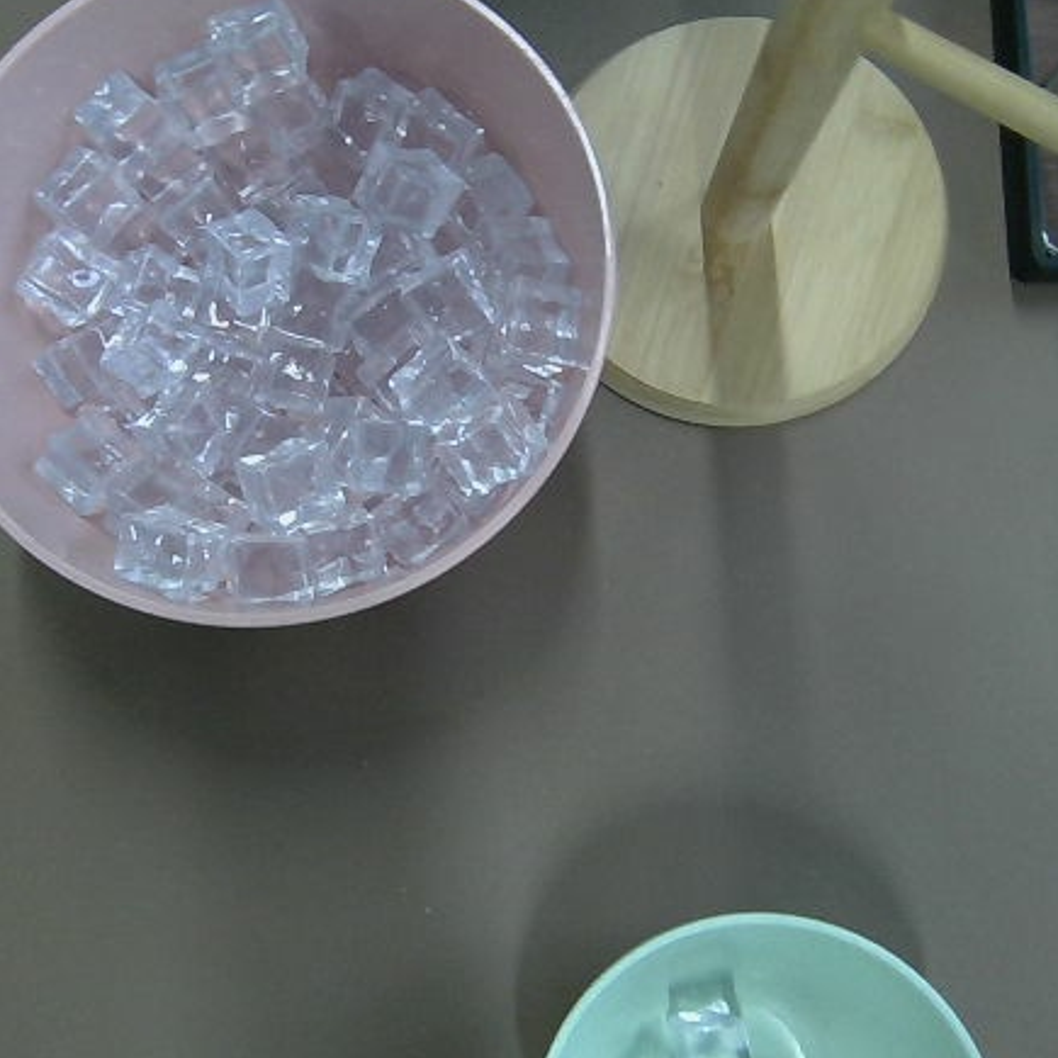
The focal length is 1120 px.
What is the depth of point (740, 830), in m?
0.39
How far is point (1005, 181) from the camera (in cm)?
41.2
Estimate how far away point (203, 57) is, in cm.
35.2
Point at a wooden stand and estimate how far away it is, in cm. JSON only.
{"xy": [769, 166], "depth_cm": 34.3}
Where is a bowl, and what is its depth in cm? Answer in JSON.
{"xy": [407, 25], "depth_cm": 34.4}
